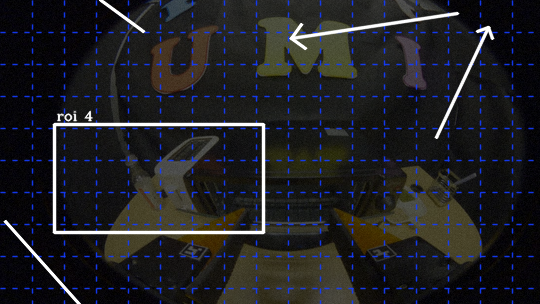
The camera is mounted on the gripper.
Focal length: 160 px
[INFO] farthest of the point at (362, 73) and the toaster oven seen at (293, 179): point at (362, 73)
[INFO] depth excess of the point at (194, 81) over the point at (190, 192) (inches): 10.5
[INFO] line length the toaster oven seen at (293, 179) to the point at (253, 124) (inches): 15.4
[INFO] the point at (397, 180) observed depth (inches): 6.4
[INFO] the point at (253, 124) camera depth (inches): 21.3
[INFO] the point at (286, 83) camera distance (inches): 19.2
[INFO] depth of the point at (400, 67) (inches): 14.9
